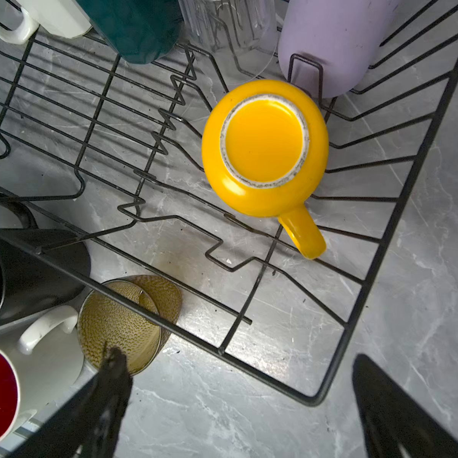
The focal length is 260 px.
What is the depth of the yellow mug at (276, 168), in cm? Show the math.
Physical size ≈ 7.1 cm
Edges: (204, 167), (324, 170)
Apparent size = sqrt((324 - 204)^2 + (170 - 167)^2) = 120 px
Distance = focal length * physical size / apparent size = 260 * 7.1 / 120 = 15.4 cm
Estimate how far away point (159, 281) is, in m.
0.237
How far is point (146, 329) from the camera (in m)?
0.206
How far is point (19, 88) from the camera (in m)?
0.311
